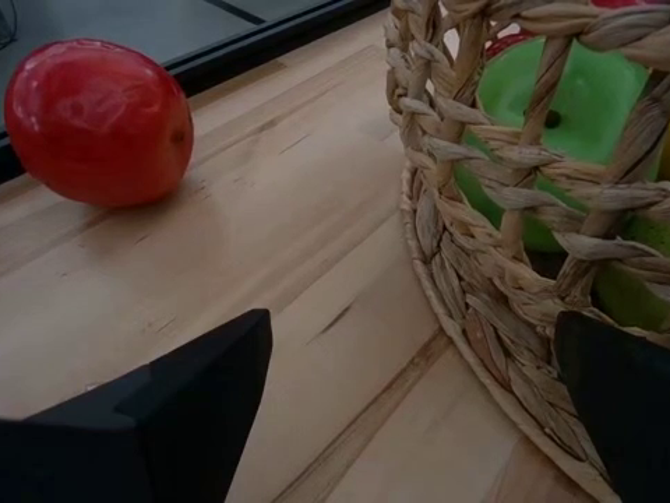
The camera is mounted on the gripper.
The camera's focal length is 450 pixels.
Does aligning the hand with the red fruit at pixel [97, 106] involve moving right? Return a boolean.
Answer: False
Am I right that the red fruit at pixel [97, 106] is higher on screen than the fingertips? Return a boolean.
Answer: True
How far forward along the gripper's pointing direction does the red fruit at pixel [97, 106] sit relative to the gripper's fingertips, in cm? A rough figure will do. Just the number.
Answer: 11
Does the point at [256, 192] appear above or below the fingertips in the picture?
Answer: Above
